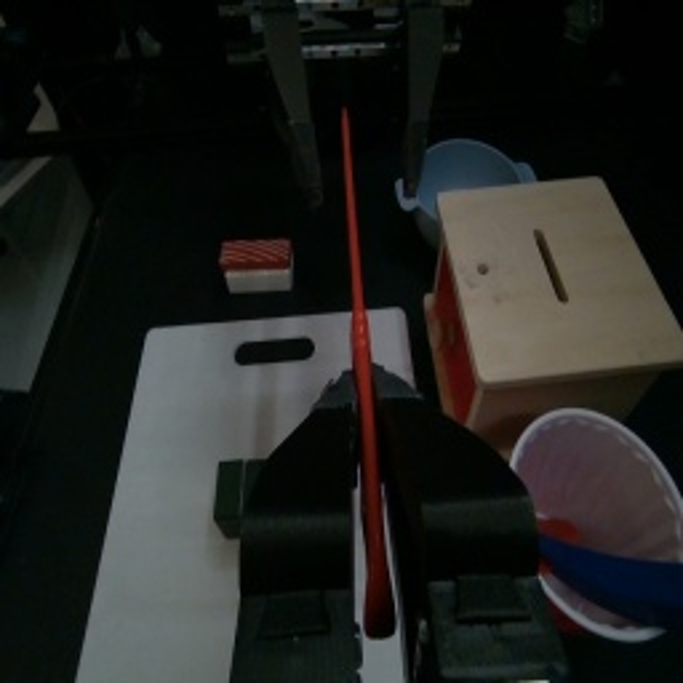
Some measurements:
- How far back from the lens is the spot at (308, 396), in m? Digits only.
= 0.403
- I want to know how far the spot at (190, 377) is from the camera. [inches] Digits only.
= 16.3
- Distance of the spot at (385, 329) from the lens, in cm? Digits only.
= 43.5
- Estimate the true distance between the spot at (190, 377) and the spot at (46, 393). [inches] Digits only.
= 5.6
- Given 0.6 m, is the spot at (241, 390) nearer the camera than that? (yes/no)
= Yes
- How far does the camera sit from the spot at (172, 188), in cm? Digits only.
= 54.8
